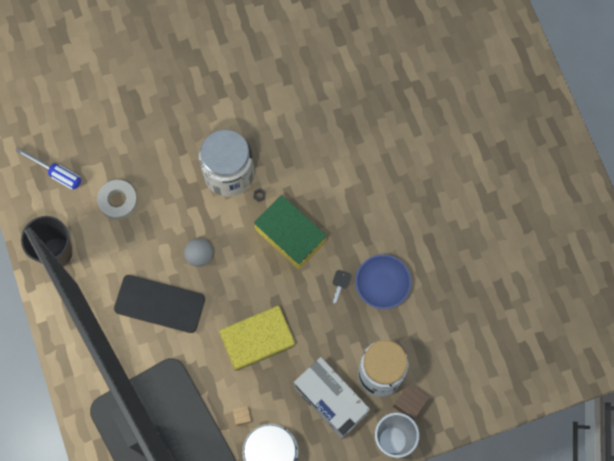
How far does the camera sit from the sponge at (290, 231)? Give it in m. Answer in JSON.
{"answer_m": 1.88}
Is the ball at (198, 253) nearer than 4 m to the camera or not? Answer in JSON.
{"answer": true}
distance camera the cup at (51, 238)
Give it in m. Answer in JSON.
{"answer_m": 1.91}
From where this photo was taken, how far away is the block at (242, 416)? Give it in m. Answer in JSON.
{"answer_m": 1.82}
